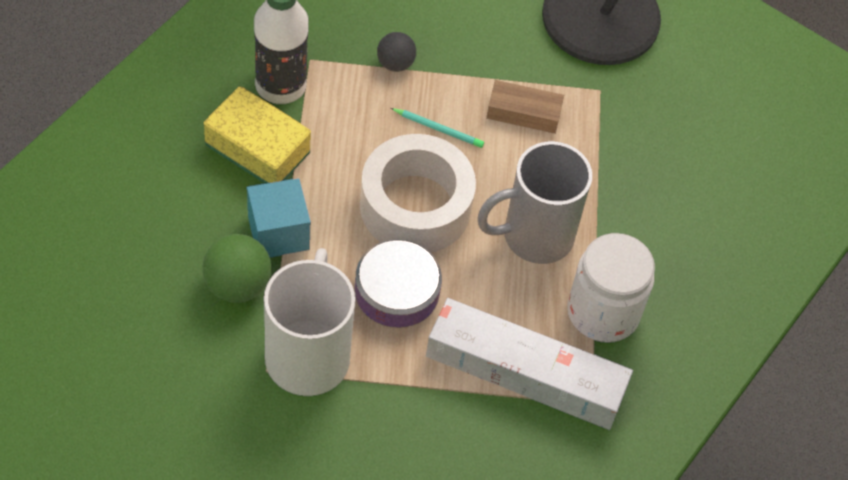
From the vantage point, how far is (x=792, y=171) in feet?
6.03

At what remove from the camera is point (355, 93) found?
1.85 metres

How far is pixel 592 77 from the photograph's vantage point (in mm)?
1884

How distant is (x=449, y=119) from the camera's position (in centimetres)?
183.7

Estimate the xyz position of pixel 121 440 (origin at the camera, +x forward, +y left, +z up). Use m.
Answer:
(1.617, 0.283, -0.187)

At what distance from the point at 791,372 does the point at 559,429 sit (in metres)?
0.96

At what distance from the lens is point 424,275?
1.69 meters

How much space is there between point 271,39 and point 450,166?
22.1 centimetres

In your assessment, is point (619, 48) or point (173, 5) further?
point (173, 5)

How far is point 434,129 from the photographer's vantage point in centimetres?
182.5

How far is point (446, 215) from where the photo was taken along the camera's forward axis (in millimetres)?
1715

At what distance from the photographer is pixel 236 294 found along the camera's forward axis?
65.50 inches

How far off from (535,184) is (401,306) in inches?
7.77

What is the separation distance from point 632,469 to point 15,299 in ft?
2.03

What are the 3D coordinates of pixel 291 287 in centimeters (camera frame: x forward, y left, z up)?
(162.7, 12.5, -4.5)

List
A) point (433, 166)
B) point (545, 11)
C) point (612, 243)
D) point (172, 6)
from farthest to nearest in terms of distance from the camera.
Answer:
point (172, 6) → point (545, 11) → point (433, 166) → point (612, 243)

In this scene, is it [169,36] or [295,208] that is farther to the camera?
[169,36]
